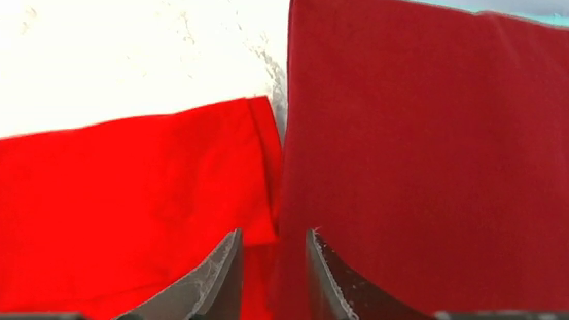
How far are the fingers' ends from the red cloth at (447, 161) in cm?
Answer: 13.3 cm.
